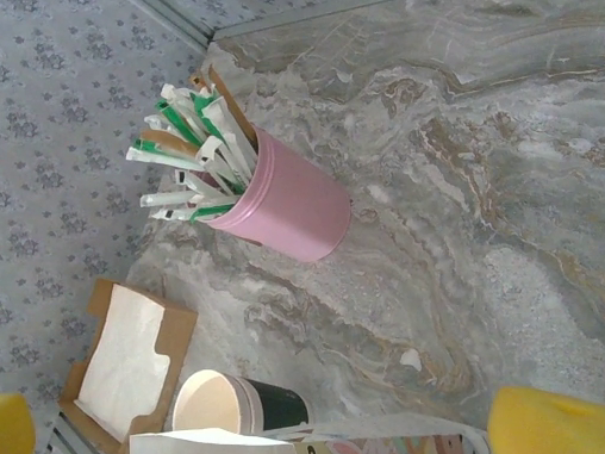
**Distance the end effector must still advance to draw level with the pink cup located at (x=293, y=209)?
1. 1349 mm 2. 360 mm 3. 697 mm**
2. 360 mm

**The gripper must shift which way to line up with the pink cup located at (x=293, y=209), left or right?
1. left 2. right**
2. right

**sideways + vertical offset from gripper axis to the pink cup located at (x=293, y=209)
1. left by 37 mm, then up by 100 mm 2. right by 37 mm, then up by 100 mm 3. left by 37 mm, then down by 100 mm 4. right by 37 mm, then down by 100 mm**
4. right by 37 mm, then down by 100 mm

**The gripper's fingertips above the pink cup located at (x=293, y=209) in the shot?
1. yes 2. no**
2. no

